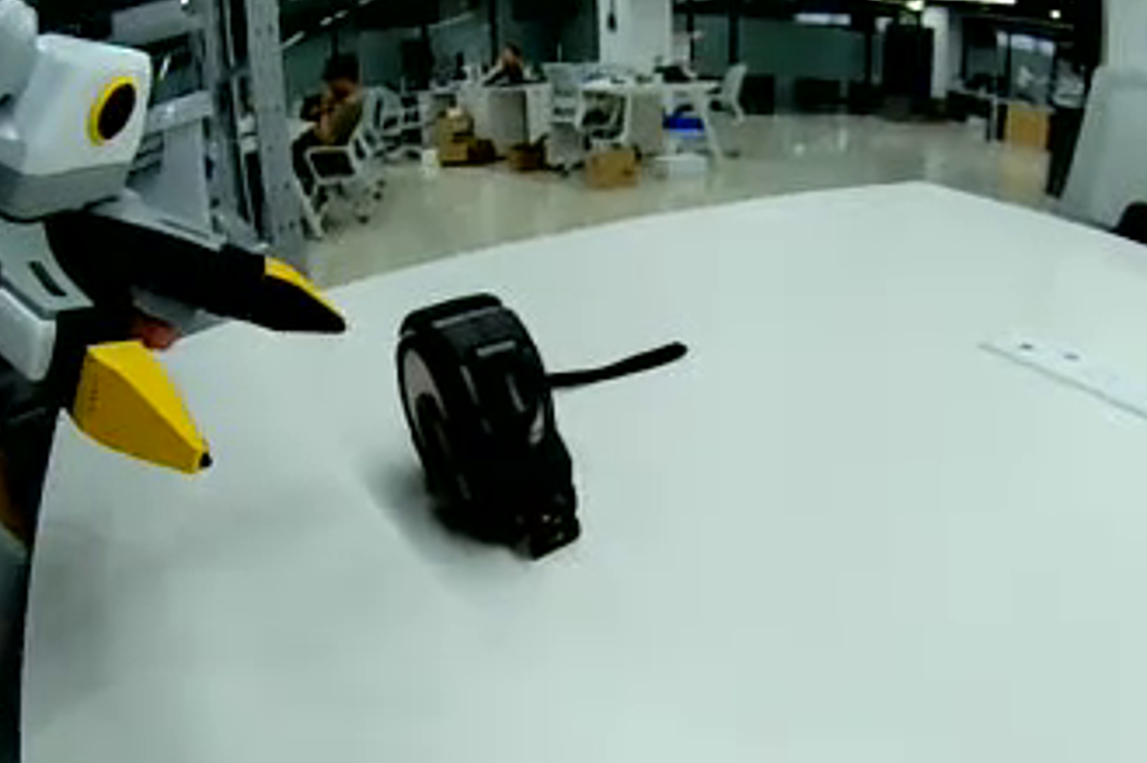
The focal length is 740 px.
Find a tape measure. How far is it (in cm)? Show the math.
Location: (486, 419)
Endpoints: (490, 537), (540, 348)
Size in the image = √((540 − 490)² + (537 − 348)²) = 196 px
True size ≈ 7.9 cm
Distance from the camera = focal length × true size ÷ size in the image = 740 × 7.9 ÷ 196 = 29.8 cm
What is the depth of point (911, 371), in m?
0.429
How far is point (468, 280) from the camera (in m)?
0.594
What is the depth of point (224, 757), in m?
0.194
